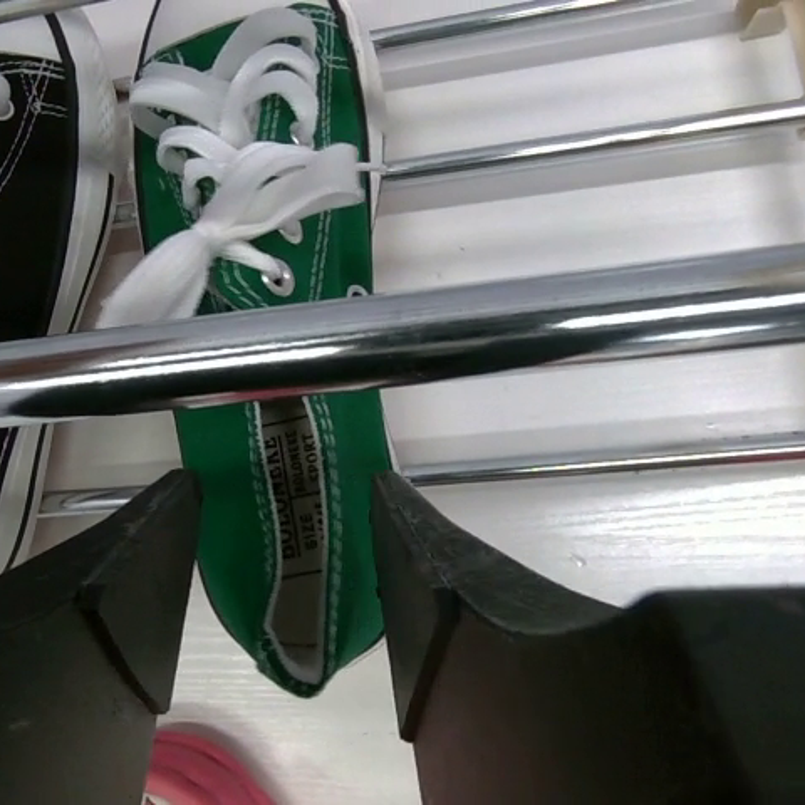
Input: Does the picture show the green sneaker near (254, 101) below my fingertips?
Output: Nope.
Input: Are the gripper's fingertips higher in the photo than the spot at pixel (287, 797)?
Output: Yep.
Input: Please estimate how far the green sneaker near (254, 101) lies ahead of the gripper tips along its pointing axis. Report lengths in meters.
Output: Looking down the gripper's axis, the fingertips are behind the green sneaker near (254, 101) by 0.095 meters.
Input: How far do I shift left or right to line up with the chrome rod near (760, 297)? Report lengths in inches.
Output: The left/right gap between the gripper fingers and the chrome rod near (760, 297) measures 1.8 inches right.
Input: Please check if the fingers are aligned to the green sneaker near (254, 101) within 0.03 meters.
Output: nope
